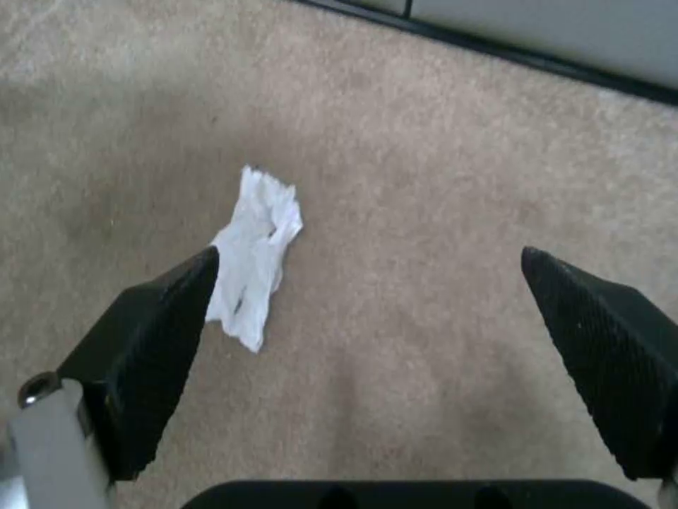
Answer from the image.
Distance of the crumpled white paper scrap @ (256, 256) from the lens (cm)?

24.6

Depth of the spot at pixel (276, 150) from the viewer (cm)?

30.5

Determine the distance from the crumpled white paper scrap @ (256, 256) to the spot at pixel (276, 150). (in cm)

9.2

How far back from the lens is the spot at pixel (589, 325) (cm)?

8.7

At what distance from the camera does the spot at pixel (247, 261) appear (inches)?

9.6

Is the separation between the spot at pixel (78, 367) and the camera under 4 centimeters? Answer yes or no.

no

